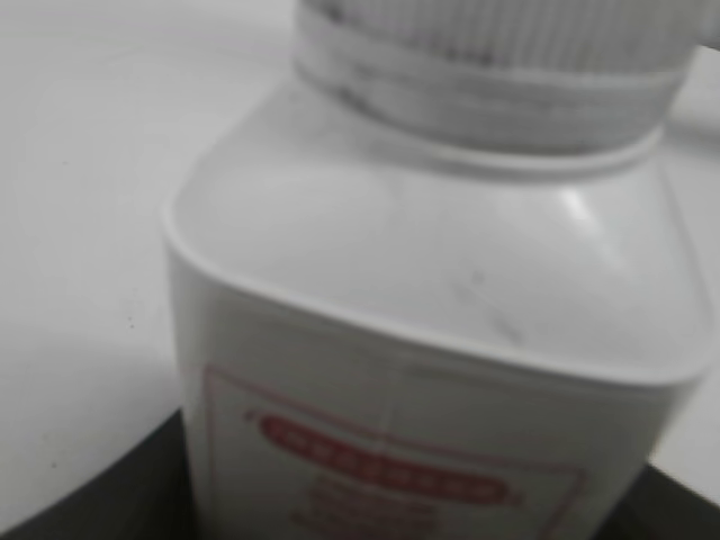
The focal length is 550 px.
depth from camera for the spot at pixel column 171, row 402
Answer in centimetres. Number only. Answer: 16.1
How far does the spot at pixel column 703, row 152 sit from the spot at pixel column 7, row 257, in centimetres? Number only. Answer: 33.4
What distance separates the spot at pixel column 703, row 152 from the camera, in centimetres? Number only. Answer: 30.6
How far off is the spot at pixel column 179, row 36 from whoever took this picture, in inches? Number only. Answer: 12.7
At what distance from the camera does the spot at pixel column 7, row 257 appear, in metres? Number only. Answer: 0.188
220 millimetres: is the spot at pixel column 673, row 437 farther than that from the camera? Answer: no
